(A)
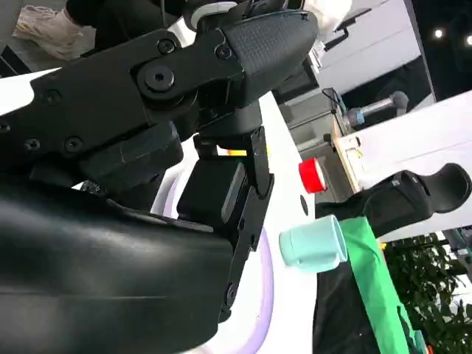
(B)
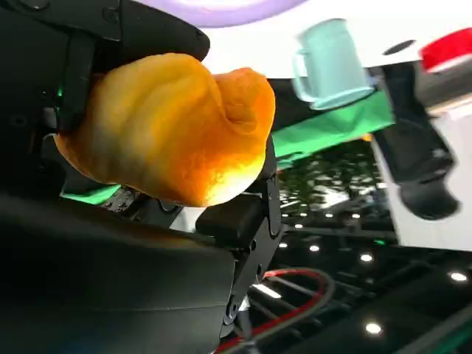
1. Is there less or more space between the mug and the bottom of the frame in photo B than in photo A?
More.
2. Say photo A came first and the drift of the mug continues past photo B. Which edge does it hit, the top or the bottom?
The top.
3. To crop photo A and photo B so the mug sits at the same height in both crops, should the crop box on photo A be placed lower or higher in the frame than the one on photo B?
Lower.
